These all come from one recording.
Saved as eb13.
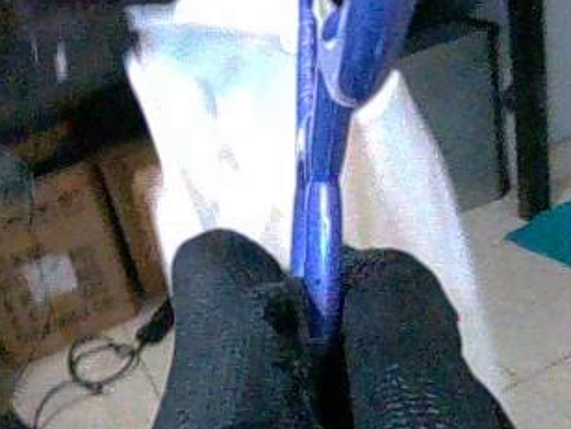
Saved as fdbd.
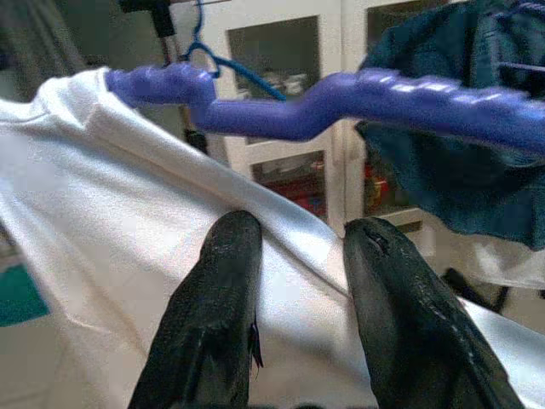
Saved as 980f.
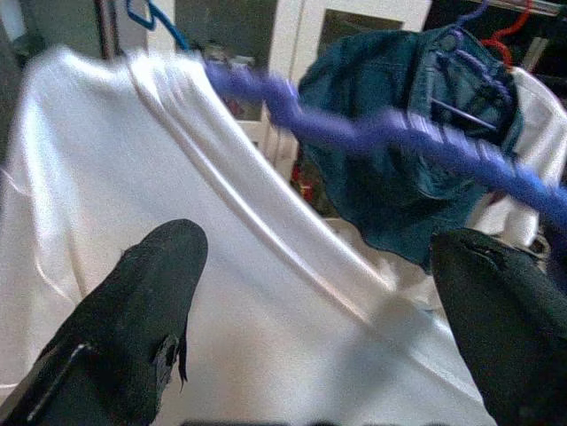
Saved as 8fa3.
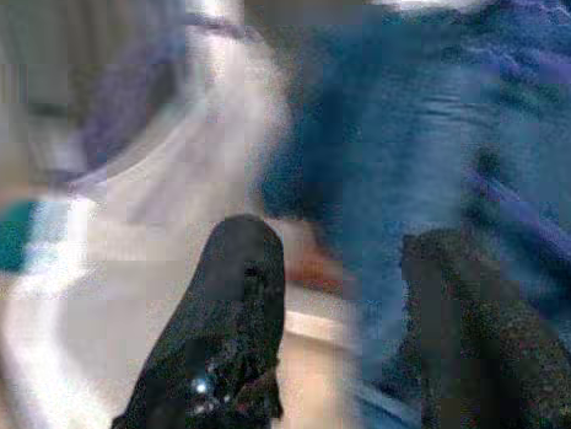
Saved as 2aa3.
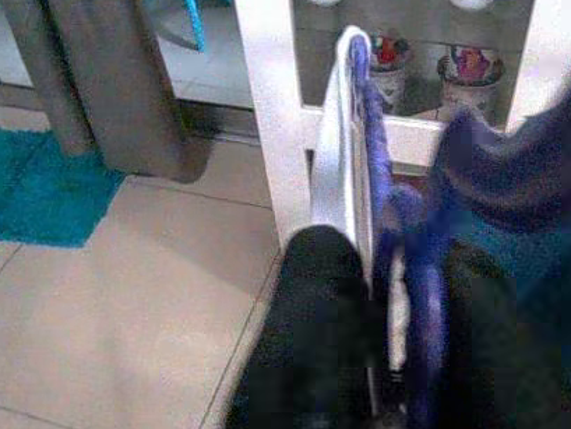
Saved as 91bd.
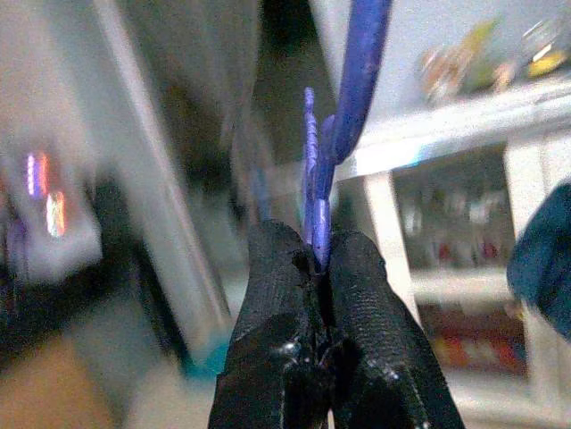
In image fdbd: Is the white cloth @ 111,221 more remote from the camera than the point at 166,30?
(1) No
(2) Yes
1
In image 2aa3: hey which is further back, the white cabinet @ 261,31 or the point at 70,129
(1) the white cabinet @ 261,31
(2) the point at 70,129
2
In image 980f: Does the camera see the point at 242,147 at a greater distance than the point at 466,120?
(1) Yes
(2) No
2
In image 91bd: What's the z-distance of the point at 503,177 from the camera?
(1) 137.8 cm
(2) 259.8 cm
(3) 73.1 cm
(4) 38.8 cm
3
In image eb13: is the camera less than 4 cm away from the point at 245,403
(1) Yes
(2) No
2
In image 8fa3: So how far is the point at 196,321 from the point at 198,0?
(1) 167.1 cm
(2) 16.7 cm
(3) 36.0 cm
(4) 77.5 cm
4
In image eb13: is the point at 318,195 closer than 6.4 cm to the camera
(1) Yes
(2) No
2
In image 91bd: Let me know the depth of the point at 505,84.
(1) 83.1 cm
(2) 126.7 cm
1
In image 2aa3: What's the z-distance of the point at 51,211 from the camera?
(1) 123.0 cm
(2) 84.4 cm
1
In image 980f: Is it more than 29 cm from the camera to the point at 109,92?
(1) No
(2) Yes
1
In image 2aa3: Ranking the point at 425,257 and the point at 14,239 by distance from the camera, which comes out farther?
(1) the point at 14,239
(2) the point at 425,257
1
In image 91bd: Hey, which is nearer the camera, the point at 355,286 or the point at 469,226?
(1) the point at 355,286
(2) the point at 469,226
1
